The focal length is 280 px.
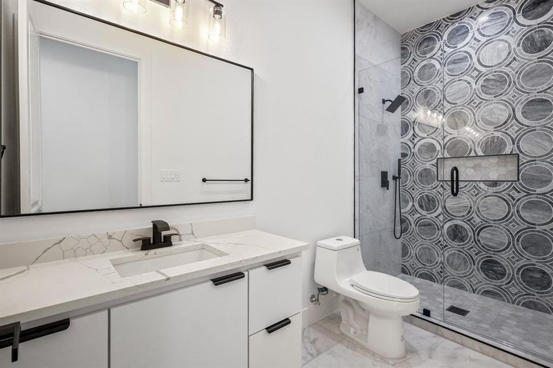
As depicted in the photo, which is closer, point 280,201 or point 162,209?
point 162,209

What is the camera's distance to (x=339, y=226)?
2.47 metres

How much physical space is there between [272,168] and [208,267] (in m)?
1.00

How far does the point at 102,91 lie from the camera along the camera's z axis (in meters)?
1.22

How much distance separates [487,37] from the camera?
2570 millimetres

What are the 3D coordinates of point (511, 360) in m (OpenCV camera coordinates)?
(1.51, 1.14, 1.78)

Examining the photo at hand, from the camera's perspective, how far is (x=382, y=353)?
1828mm

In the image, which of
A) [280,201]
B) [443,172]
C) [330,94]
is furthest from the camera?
[443,172]

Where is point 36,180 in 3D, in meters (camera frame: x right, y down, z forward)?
(-0.93, -0.02, 1.08)

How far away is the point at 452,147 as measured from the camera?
272cm

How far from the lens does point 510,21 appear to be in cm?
244

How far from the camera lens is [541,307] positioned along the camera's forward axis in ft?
7.53

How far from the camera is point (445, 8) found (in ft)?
8.86

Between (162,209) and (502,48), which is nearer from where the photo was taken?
(162,209)

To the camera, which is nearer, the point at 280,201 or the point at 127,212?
the point at 127,212

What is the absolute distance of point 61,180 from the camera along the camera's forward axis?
1133 millimetres

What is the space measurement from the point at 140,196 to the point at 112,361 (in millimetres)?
705

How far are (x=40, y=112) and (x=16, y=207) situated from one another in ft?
1.22

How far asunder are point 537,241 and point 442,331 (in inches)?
45.2

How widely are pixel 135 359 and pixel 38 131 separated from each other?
3.02ft

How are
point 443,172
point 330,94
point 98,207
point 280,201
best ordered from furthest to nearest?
point 443,172 → point 330,94 → point 280,201 → point 98,207

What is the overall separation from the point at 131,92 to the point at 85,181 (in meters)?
0.46

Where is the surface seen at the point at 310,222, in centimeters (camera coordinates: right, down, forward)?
(27, 30, 219)
